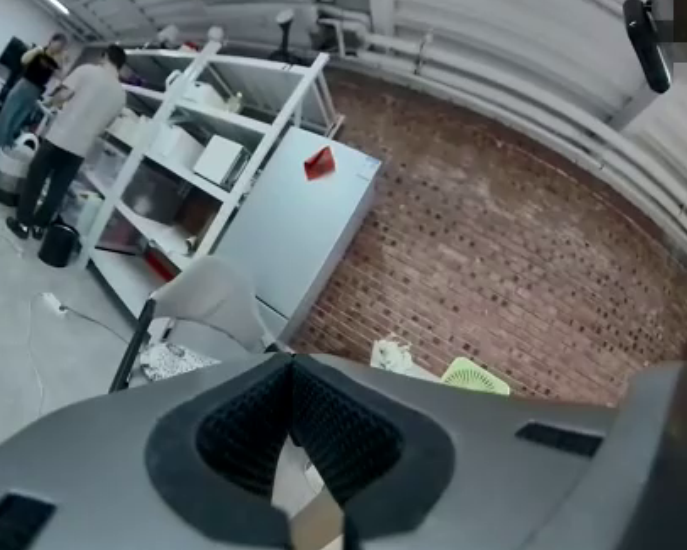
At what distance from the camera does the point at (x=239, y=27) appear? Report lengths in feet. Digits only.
5.6
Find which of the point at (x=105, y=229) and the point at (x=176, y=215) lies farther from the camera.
point at (x=176, y=215)
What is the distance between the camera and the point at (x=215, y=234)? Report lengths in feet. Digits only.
3.9
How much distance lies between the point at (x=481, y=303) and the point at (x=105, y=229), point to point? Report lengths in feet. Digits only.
9.2
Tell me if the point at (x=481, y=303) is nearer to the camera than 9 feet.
yes
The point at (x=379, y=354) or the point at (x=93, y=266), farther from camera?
point at (x=93, y=266)
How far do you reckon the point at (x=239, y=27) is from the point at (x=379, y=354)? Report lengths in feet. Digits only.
10.2
